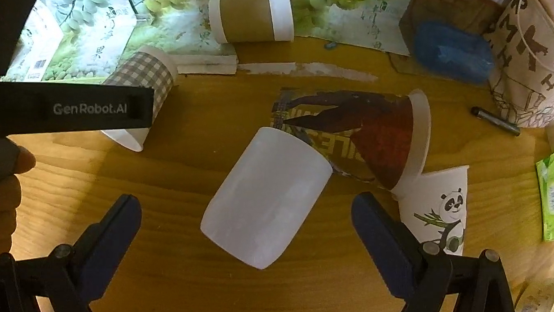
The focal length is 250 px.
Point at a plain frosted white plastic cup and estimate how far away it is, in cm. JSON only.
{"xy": [266, 197], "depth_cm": 15.4}
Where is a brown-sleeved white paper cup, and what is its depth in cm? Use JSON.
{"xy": [252, 17], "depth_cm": 22.8}
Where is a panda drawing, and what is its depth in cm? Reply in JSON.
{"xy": [440, 210], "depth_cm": 13.2}
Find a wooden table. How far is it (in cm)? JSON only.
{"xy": [203, 304], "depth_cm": 16.6}
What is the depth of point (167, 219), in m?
0.199
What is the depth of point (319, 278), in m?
0.171
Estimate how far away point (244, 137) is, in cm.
22.8
